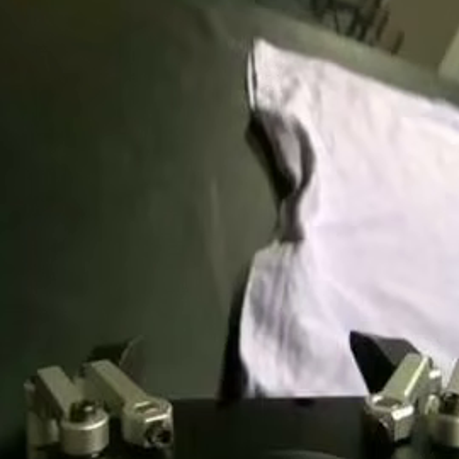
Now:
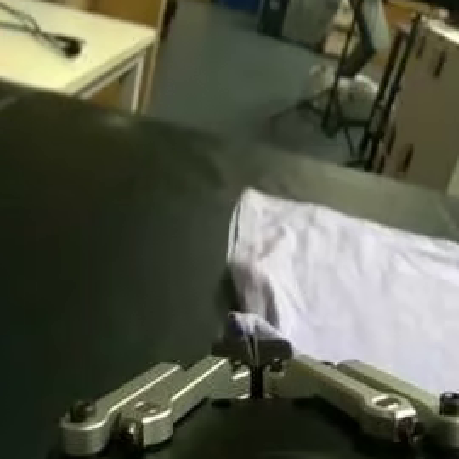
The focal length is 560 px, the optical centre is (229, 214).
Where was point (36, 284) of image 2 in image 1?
[24, 114]
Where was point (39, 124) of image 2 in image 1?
out of view
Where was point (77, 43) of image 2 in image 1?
out of view
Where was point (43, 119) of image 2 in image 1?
out of view
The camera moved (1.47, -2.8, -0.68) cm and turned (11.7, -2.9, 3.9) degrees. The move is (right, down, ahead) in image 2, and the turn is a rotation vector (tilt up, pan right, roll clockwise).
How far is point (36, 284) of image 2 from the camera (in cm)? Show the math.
In image 1: (24, 114)
Lens distortion: small
Without the rotation = (24, 114) rotated by (-11.7, 2.9, -3.9) degrees = (56, 243)
Parallax in y = 243 - 284 = -41 px
Pixels from centre = 243 - 214 = 29 px
Depth = (focal length × move down - pixels from centre × move ahead) / parallax = (560 × (-2.8) - 29 × (-0.68)) / (-41) = (-1568 - (-19.72)) / (-41) = -1548.28 / (-41) = 37.8 cm
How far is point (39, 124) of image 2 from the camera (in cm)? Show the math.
In image 1: out of view, so can't triangulate
Depth by eye ≈ 60.2 cm
